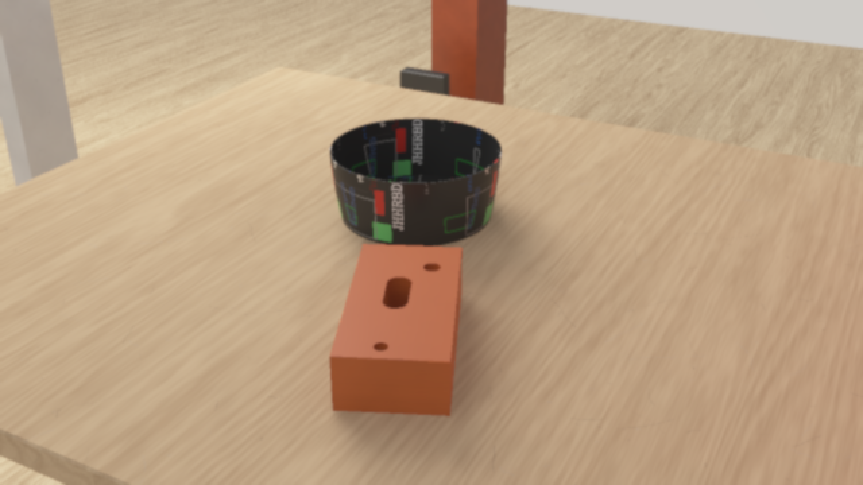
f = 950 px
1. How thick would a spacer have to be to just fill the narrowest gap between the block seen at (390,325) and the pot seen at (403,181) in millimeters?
86
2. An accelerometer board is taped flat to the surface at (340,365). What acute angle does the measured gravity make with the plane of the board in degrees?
0
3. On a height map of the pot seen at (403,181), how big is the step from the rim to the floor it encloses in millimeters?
70
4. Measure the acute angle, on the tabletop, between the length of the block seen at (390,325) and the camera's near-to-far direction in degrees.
4
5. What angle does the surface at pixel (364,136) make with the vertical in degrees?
4
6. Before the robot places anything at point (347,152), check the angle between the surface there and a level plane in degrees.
84
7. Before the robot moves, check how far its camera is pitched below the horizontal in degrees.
28
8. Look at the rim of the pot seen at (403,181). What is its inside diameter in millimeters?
187
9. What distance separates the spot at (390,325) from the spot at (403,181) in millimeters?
388
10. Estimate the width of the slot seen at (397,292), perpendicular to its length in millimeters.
22
